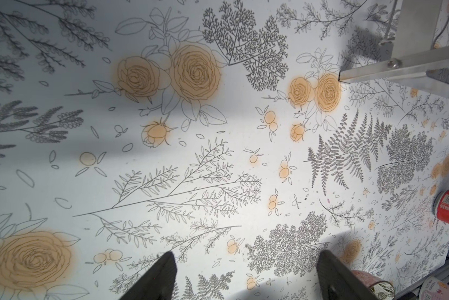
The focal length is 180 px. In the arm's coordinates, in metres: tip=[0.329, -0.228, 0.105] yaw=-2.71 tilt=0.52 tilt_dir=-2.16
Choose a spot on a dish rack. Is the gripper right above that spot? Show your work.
Dish rack: at (434, 62)
Going straight down, the gripper lands at: (204, 195)
Offset right in the picture ≈ 0.154 m
Offset up in the picture ≈ 0.105 m
Picture right, in the arm's axes = (cos(yaw), sin(yaw)) = (cos(-2.71), sin(-2.71)) = (-0.908, -0.418)
Picture up, in the arm's axes = (-sin(yaw), cos(yaw)) = (0.418, -0.908)
Move = offset right · picture right + offset up · picture up = 0.154 · (-0.908, -0.418) + 0.105 · (0.418, -0.908) = (-0.096, -0.160) m
New position = tip + move = (0.329, -0.228) + (-0.096, -0.160) = (0.233, -0.388) m
Distance to move = √((-0.096)² + (-0.160)²) = 0.187 m
Lined up (within 0.02 m)? 0.187 ≥ 0.02, so no
